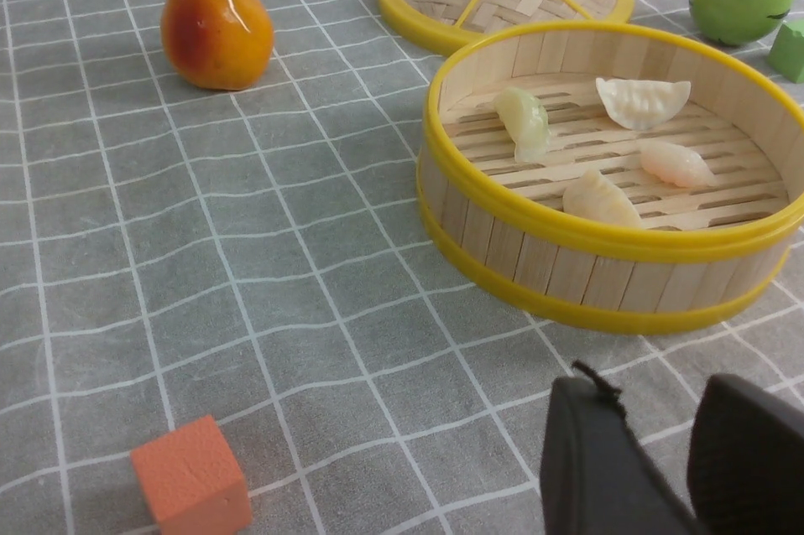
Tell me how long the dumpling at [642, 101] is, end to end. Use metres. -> 0.049 m
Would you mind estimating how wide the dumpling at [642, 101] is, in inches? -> 1.2 in
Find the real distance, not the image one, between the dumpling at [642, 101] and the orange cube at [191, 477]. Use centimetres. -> 35.3 cm
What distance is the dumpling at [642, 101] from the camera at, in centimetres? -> 47.6 cm
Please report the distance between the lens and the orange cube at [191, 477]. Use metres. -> 0.292 m
